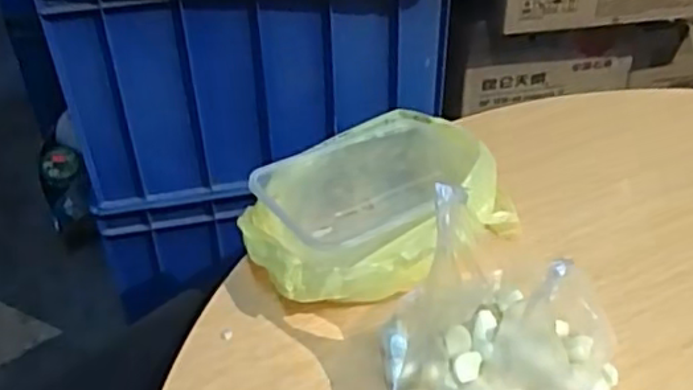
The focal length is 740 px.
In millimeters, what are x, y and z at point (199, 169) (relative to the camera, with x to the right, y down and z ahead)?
(-195, -34, 982)

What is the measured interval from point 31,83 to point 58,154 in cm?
38.2

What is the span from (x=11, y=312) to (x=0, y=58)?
3.015ft

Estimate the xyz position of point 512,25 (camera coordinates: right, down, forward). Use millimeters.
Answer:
(217, -221, 952)

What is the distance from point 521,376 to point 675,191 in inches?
12.25

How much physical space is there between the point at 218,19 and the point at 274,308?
0.432 m

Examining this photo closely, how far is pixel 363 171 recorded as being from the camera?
2.183 feet

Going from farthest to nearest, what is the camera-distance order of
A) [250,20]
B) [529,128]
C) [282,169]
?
[250,20]
[529,128]
[282,169]

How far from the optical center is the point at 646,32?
1.119 meters

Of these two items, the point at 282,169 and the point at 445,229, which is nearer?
the point at 445,229

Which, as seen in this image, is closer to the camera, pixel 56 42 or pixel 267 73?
pixel 56 42

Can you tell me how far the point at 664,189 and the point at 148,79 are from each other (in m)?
0.592

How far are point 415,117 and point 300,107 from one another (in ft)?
1.252

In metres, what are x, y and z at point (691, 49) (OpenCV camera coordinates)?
(0.546, -0.231, 1.150)

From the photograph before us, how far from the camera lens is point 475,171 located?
58.0 cm

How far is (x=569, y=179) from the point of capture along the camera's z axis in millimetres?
706

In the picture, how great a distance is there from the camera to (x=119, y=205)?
3.189 feet

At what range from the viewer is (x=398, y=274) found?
1.836 feet

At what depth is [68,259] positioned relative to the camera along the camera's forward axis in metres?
1.363

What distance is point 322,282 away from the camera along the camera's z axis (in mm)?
542

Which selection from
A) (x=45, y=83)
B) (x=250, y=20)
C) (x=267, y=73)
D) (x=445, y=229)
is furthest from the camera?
(x=45, y=83)

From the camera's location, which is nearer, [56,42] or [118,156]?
[56,42]

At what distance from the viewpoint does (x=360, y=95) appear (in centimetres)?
102.1
